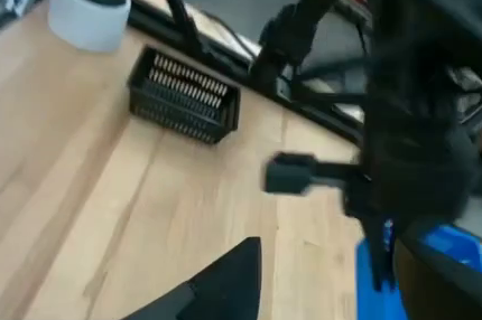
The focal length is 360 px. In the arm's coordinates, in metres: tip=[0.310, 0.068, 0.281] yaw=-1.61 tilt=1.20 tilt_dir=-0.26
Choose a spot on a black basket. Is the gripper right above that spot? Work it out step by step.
Black basket: at (195, 114)
Going straight down, the gripper lands: below the picture
Offset right in the picture ≈ -0.034 m
Offset up in the picture ≈ 0.353 m
Picture right, in the arm's axes = (cos(yaw), sin(yaw)) = (cos(-1.61), sin(-1.61)) = (-0.039, -0.999)
Picture up, in the arm's axes = (-sin(yaw), cos(yaw)) = (0.999, -0.039)
Move = offset right · picture right + offset up · picture up = -0.034 · (-0.039, -0.999) + 0.353 · (0.999, -0.039) = (0.354, 0.020) m
Goal = tip + move = (0.310, 0.068) + (0.354, 0.020) = (0.664, 0.088) m
Distance to move = √(0.354² + 0.020²) = 0.355 m
Lined up (within 0.02 m)? 0.355 ≥ 0.02, so no
